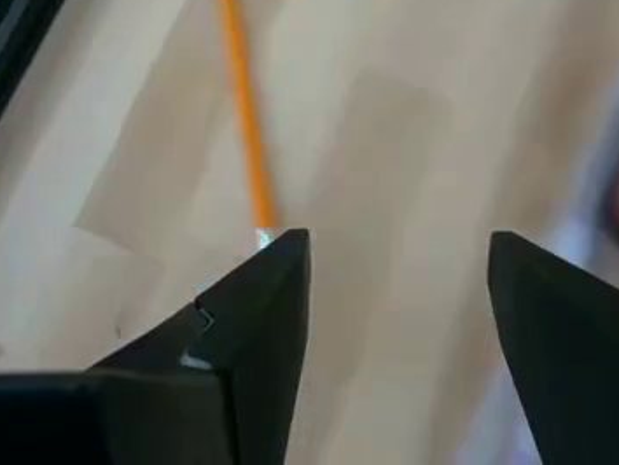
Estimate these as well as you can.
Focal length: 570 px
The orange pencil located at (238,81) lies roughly six inches from the fingertips.
